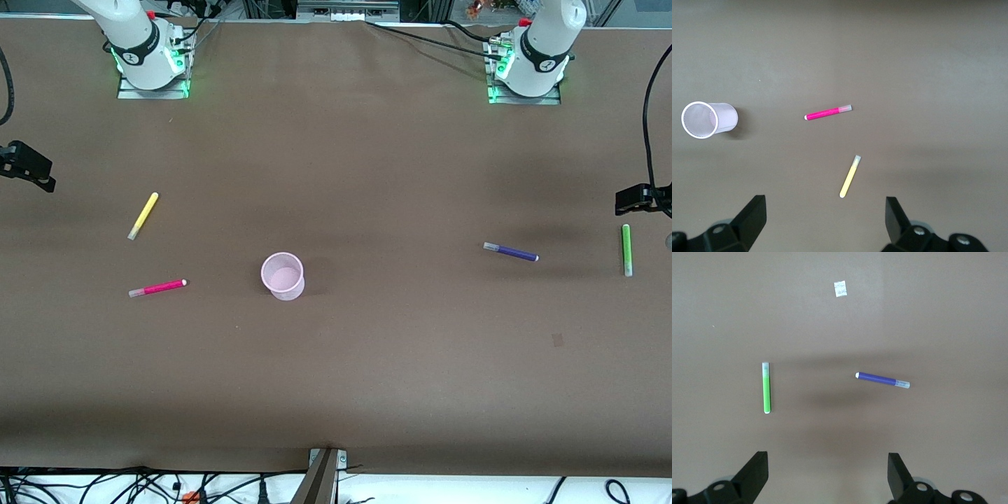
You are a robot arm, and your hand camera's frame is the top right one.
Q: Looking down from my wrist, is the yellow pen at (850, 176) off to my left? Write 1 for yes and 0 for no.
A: 0
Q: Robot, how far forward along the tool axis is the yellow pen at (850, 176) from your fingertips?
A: 41.3 centimetres
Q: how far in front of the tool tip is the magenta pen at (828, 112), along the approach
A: 41.2 centimetres
